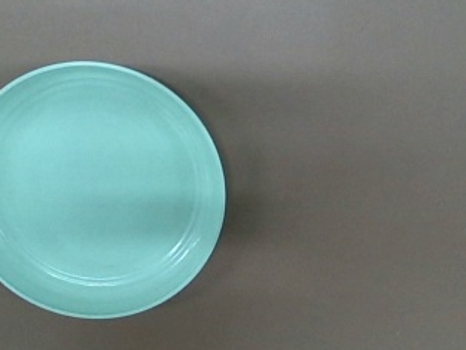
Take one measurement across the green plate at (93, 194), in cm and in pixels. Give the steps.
Physical size ≈ 19.4 cm
Edges: (90, 63), (90, 316)
Size in pixels = 316 − 63 = 253 px
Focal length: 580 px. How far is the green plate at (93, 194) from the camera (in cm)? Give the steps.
Depth = focal length × physical size ÷ size in pixels = 580 × 19.4 ÷ 253 = 44.5 cm
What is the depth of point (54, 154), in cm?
43.5
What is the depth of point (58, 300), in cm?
44.7
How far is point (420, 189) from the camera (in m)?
0.442
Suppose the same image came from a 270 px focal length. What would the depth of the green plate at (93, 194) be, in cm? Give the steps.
Depth = focal length × physical size ÷ size in pixels = 270 × 19.4 ÷ 253 = 20.7 cm
